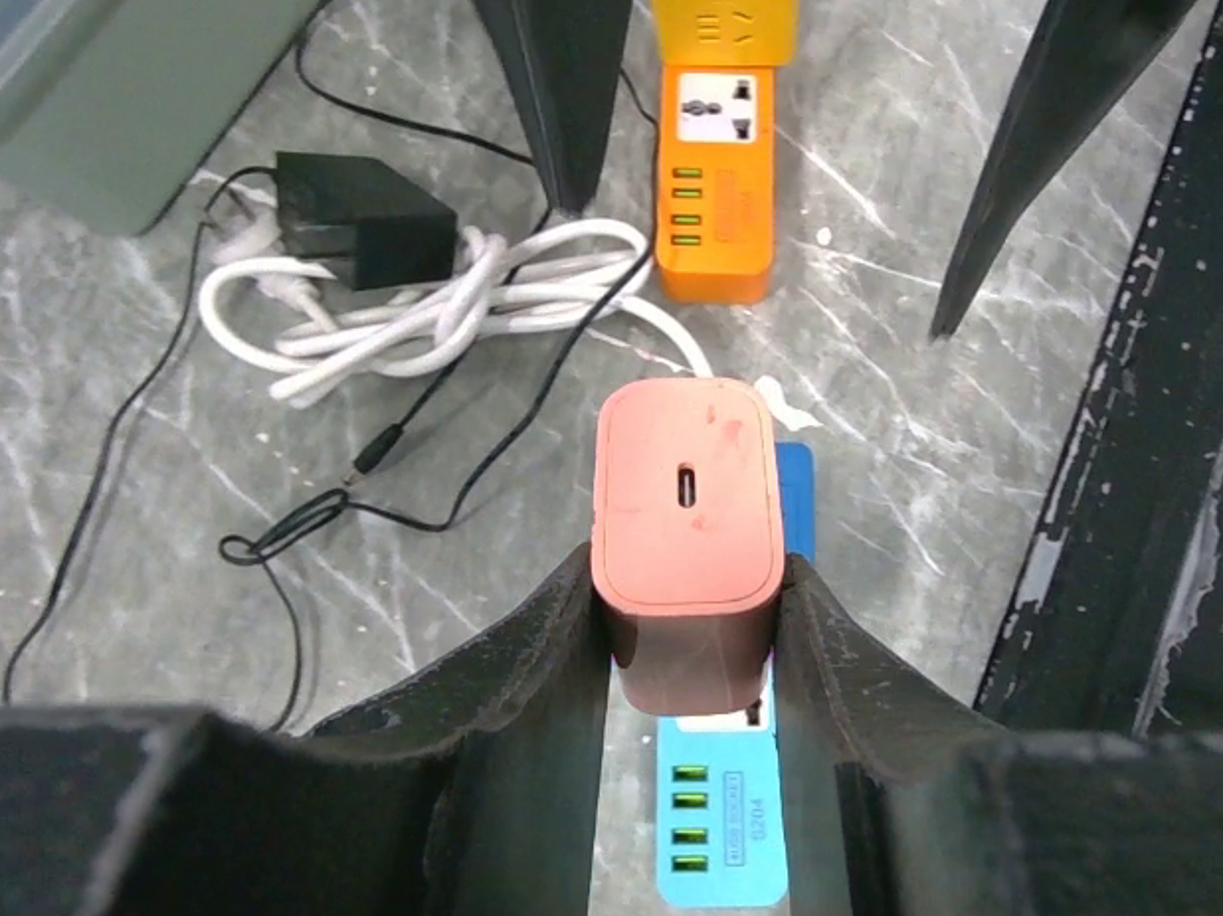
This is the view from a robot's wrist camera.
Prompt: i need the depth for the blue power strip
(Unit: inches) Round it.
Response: 12

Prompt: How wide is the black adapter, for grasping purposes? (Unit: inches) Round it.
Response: 3

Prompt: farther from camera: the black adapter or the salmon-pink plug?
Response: black adapter

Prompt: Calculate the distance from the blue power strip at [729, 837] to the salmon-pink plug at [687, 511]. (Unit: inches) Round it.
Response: 9

